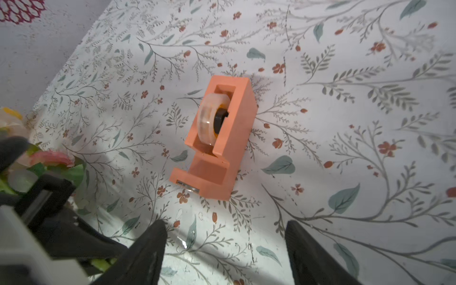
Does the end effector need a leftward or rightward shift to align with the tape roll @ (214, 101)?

left

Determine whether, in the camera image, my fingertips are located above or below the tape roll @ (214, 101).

below

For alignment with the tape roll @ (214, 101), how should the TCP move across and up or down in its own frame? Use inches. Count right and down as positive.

-0.5, -2.0

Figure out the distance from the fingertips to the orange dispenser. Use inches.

3.1

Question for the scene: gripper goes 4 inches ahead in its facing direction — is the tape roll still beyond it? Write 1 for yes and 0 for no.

0

